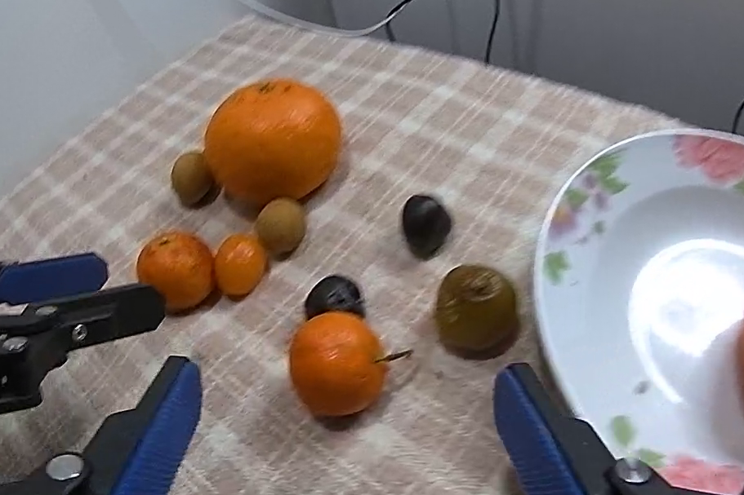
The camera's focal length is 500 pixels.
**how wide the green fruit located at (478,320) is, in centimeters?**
3.1 centimeters

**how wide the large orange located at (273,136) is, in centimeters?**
7.1 centimeters

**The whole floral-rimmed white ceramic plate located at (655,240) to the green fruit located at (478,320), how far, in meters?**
0.094 meters

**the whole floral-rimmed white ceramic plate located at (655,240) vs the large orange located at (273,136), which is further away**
the large orange

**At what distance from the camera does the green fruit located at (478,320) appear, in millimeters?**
177 millimeters

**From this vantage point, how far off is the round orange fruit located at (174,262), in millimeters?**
218 millimeters

